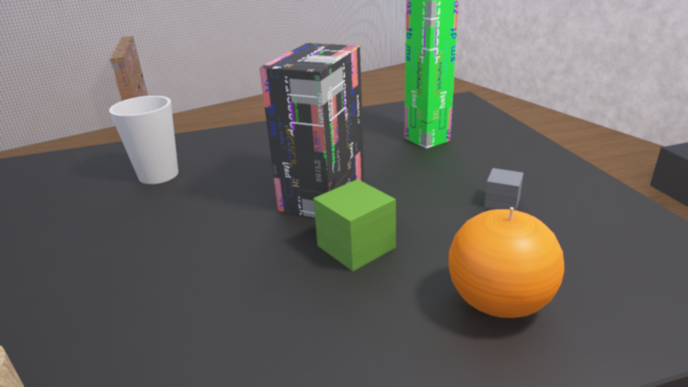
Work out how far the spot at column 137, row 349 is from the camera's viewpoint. 37.1 cm
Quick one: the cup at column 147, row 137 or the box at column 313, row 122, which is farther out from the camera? The cup
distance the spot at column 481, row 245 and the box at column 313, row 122 19.8 cm
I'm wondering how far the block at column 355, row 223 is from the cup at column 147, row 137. 29.4 cm
